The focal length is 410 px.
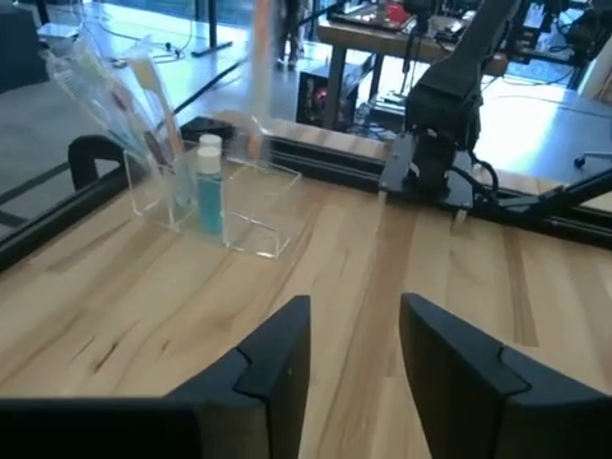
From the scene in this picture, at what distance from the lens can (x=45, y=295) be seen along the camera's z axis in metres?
0.369

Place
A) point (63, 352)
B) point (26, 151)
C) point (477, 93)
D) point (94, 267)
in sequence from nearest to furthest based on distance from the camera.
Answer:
point (63, 352) < point (94, 267) < point (477, 93) < point (26, 151)

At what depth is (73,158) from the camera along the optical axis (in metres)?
0.549

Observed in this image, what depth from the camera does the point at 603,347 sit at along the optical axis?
373mm

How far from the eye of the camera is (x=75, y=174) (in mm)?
560

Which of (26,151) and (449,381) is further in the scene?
(26,151)

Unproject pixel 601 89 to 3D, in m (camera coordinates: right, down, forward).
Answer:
(2.826, -1.337, 3.820)

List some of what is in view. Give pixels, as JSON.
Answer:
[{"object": "clear holder", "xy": [253, 235]}]

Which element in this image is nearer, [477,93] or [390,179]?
[477,93]

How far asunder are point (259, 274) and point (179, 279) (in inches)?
3.03

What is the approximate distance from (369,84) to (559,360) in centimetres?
263.8

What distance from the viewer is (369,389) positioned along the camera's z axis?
0.318 metres

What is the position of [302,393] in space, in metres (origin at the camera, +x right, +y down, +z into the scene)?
(-0.001, 0.035, 0.088)

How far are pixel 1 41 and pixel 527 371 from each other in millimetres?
3651

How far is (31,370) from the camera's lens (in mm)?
308

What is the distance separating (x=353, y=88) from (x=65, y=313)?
231.4 centimetres

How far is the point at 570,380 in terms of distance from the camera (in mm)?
61

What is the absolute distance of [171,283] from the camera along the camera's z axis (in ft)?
1.295
